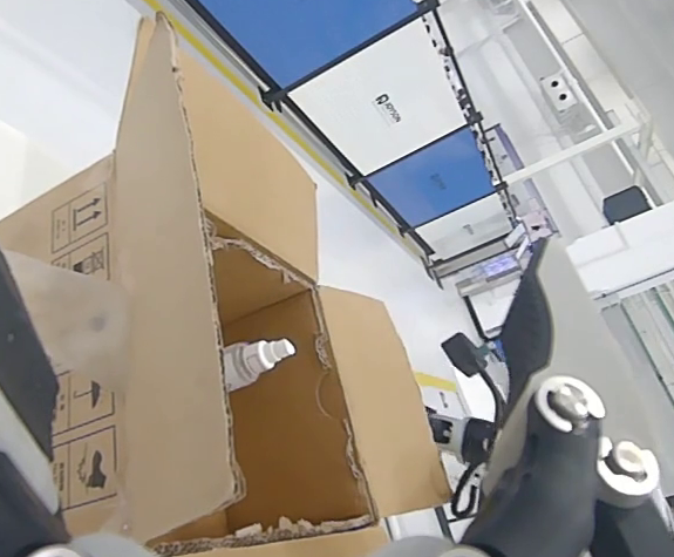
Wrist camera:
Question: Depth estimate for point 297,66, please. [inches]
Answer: 123.3 in

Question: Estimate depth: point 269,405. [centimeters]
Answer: 58.1 cm

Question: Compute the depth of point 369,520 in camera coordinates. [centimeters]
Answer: 49.6 cm

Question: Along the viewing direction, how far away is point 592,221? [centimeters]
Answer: 647.7 cm

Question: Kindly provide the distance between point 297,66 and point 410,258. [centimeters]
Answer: 262.4 cm

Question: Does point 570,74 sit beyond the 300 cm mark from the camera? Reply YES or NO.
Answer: YES

